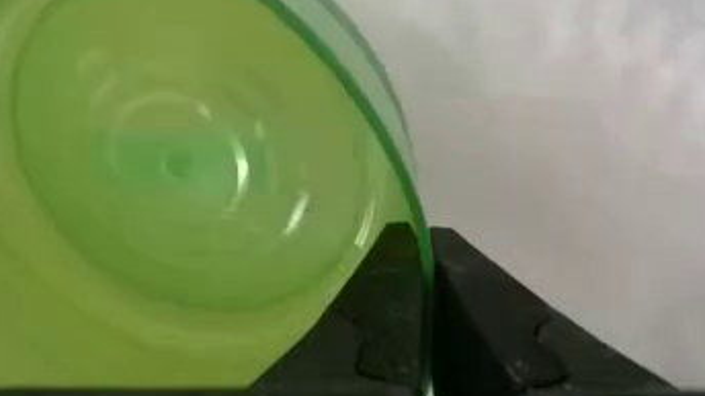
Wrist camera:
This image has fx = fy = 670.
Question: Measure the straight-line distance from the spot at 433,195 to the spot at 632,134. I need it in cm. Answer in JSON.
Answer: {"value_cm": 5.6}

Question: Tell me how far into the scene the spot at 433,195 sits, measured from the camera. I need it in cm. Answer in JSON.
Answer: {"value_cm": 18.5}

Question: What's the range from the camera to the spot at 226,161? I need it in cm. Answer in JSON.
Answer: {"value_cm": 14.4}

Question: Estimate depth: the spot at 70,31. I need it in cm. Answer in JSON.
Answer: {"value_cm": 13.7}

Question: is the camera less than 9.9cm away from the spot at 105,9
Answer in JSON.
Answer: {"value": false}

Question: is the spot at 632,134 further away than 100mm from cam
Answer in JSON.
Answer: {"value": true}

